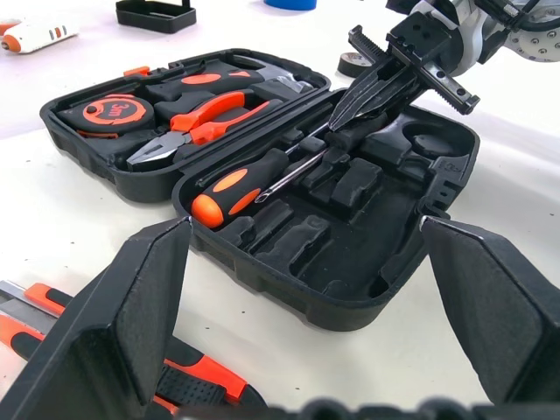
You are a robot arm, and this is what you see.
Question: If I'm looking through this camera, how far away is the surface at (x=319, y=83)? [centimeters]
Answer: 35.3

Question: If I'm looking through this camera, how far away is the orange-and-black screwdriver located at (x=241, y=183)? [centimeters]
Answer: 21.6

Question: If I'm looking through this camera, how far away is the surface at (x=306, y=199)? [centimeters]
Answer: 23.6

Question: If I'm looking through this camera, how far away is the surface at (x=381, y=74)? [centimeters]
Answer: 26.3

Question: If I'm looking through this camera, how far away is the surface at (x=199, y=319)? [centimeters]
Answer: 17.1

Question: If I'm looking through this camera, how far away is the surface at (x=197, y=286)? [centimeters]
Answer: 18.5

